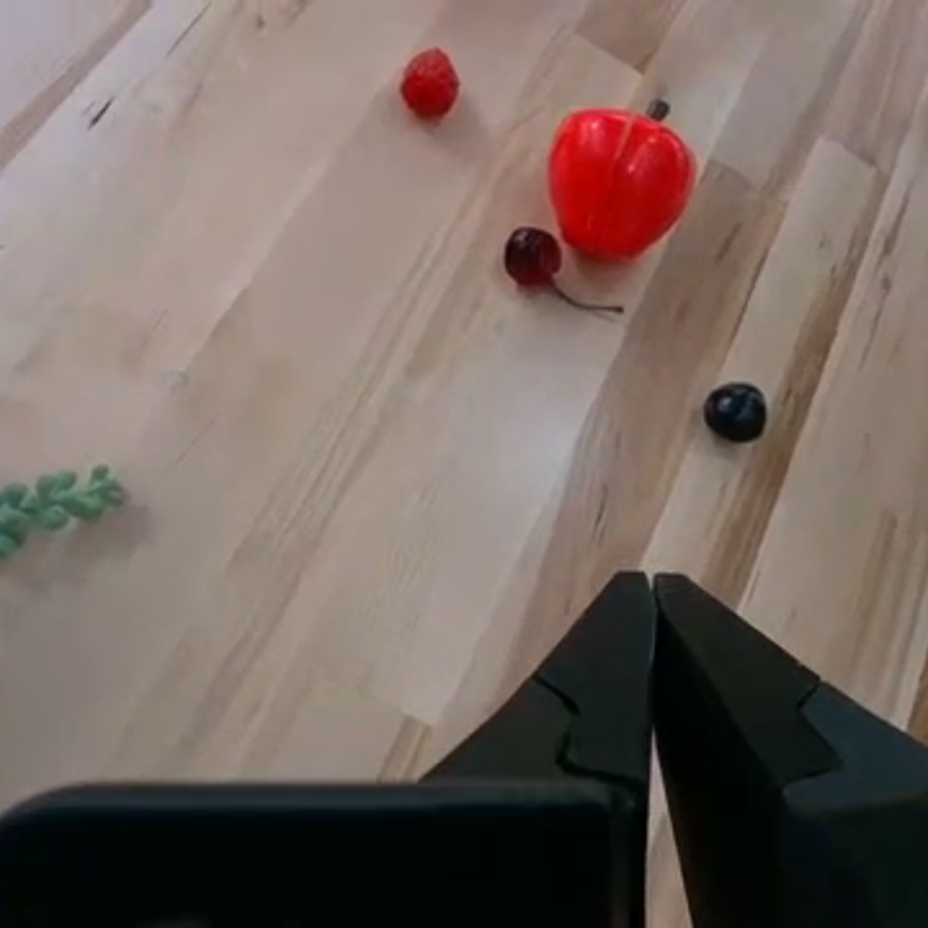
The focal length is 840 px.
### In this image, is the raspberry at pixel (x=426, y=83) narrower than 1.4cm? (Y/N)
N

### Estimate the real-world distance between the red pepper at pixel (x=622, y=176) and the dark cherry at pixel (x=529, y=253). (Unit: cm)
4.5cm

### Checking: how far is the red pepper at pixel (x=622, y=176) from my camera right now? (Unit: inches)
12.3in

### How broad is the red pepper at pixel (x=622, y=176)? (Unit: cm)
5.6cm

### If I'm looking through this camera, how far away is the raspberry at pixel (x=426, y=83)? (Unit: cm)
32.9cm

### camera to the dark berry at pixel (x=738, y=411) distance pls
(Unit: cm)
33.4cm

